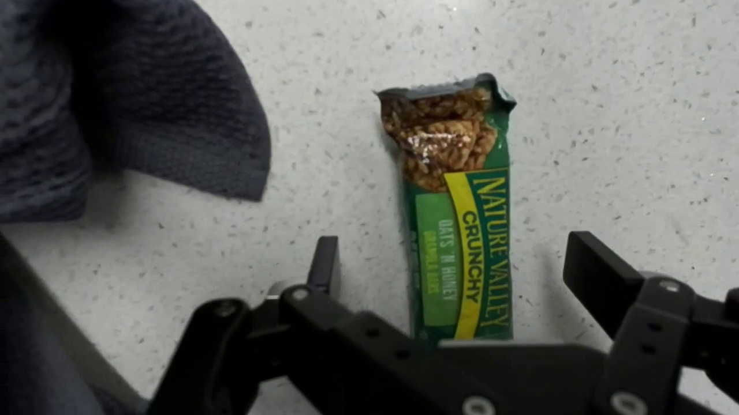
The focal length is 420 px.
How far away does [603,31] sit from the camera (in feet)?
0.551

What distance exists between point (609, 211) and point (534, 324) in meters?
0.060

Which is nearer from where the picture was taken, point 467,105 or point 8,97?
point 8,97

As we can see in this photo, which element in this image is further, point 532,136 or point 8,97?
point 532,136

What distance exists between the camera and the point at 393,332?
0.094 meters

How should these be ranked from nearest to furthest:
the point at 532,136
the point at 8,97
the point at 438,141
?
the point at 8,97, the point at 438,141, the point at 532,136

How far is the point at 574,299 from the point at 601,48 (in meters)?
0.107

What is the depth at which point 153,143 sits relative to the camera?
0.166 metres

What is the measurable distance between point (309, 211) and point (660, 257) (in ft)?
0.510

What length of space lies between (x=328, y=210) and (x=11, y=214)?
0.104 metres

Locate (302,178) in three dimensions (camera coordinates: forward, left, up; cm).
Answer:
(17.6, 2.9, 1.2)

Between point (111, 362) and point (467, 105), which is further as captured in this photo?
point (111, 362)

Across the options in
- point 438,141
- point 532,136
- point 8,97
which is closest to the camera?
point 8,97

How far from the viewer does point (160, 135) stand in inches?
6.55

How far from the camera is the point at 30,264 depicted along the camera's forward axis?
0.181m

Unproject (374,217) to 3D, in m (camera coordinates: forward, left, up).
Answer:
(0.180, -0.001, -0.004)

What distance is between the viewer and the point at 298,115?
171 mm

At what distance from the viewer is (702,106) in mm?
174

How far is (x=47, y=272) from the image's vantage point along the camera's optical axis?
182 mm

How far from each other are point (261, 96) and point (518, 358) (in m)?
0.133

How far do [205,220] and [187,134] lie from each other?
37mm

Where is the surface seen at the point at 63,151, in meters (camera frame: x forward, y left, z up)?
(0.123, 0.090, 0.016)

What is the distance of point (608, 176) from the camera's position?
0.179 m
